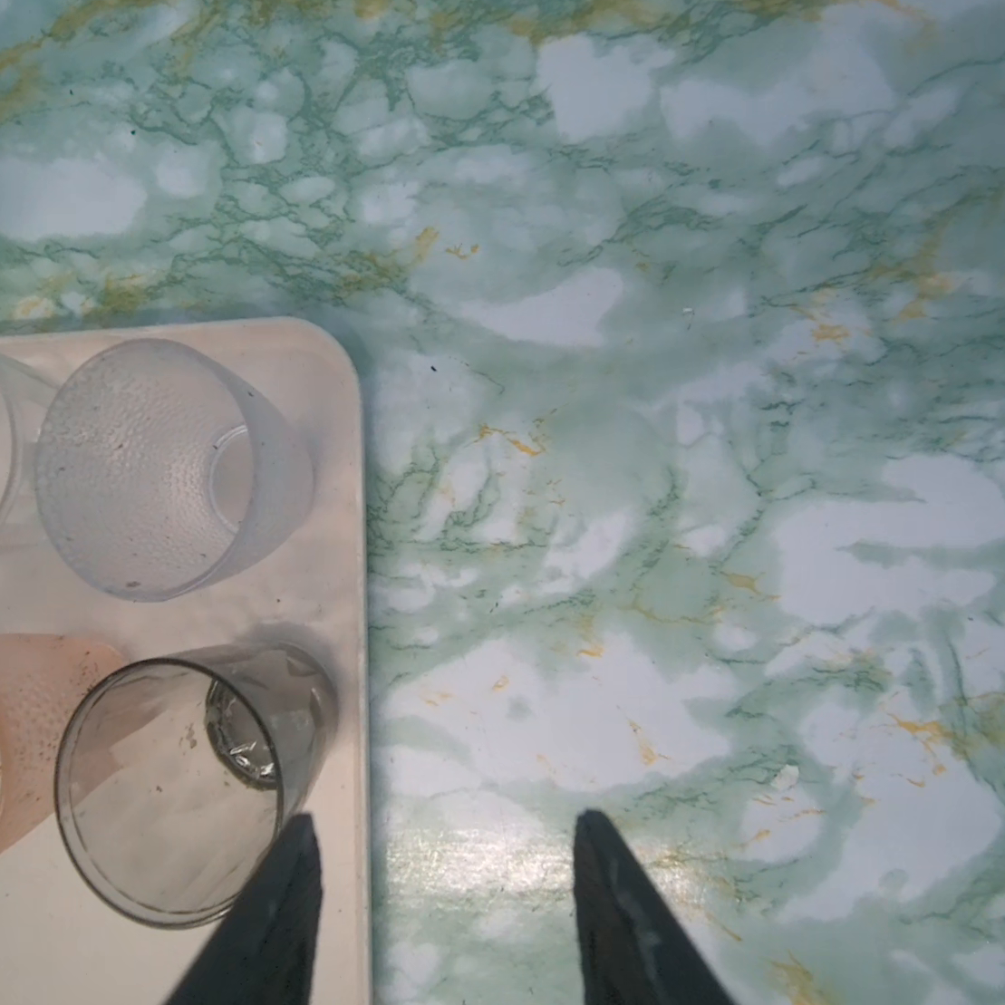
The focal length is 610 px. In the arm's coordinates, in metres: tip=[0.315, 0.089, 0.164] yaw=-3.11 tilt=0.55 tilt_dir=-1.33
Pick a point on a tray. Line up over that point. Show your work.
Tray: pixel (5, 964)
Going straight down, the gripper lands at: (484, 657)
Error right in the image ≈ -0.215 m
Error up in the image ≈ -0.130 m
Image right, in the arm's axes = (cos(yaw), sin(yaw)) = (cos(-3.11), sin(-3.11)) = (-1.000, -0.032)
Image up, in the arm's axes = (-sin(yaw), cos(yaw)) = (0.032, -1.000)
Move = error right × image right + error up × image up = -0.215 × (-1.000, -0.032) + (-0.130) × (0.032, -1.000) = (0.211, 0.137) m
Goal = tip + move = (0.315, 0.089) + (0.211, 0.137) = (0.526, 0.226) m
Distance to move = √(0.211² + 0.137²) = 0.252 m
Already lined up (within 0.02 m)? 0.252 ≥ 0.02, so no
